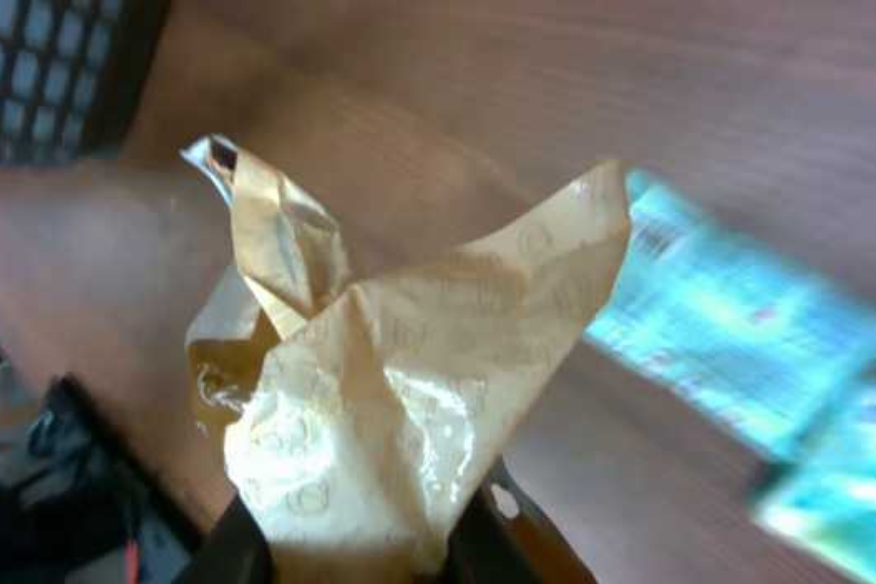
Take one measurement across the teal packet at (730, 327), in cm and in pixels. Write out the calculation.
Physical size ≈ 7.8 cm
Opposite edges: (688, 401), (773, 253)
Size in pixels = sqrt((773 - 688)^2 + (401 - 253)^2) = 171 px
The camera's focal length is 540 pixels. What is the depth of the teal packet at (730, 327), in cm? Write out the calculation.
Distance = focal length * physical size / size in pixels = 540 * 7.8 / 171 = 24.6 cm
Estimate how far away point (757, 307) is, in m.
0.242
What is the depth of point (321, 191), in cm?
37.1
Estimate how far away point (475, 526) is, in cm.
7.3
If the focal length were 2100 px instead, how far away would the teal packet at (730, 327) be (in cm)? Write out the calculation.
Distance = focal length * physical size / size in pixels = 2100 * 7.8 / 171 = 95.8 cm
